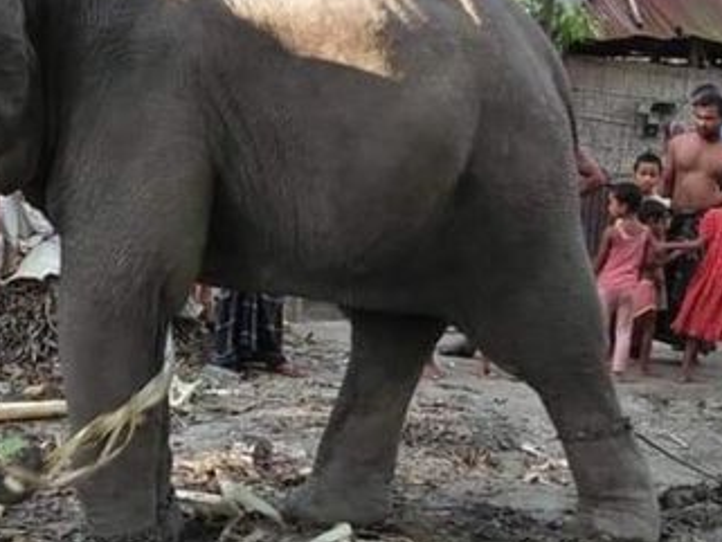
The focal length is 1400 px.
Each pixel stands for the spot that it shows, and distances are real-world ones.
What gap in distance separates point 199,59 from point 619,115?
12.7 metres

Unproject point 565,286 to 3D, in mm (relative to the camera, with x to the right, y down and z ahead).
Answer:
(688, 52, 4750)

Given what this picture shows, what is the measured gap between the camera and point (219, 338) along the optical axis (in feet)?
27.0

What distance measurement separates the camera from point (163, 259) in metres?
4.11

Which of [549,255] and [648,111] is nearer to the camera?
[549,255]

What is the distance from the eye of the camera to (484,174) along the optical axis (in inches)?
178

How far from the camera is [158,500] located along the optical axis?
4543 millimetres

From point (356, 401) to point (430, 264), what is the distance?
2.41ft

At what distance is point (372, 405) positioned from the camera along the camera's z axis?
514cm

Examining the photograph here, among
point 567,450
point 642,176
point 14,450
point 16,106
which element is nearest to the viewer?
point 16,106

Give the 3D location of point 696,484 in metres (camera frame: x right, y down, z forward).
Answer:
(1.42, 0.90, 6.02)

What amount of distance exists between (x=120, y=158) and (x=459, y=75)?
109cm

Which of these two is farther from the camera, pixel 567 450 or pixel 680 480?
pixel 680 480

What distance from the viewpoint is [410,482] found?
19.3 ft

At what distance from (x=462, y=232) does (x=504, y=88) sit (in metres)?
0.49

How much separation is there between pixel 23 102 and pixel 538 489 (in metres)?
2.94

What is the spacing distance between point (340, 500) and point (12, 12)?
2.10m

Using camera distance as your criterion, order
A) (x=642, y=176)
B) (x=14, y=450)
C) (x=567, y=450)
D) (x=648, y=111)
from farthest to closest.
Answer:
(x=648, y=111) → (x=642, y=176) → (x=14, y=450) → (x=567, y=450)

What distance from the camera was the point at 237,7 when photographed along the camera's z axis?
169 inches

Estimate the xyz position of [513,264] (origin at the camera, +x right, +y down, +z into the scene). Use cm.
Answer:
(51, -2, 468)

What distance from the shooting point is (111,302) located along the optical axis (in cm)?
408

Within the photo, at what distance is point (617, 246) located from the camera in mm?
9041

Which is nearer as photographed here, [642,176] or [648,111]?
[642,176]
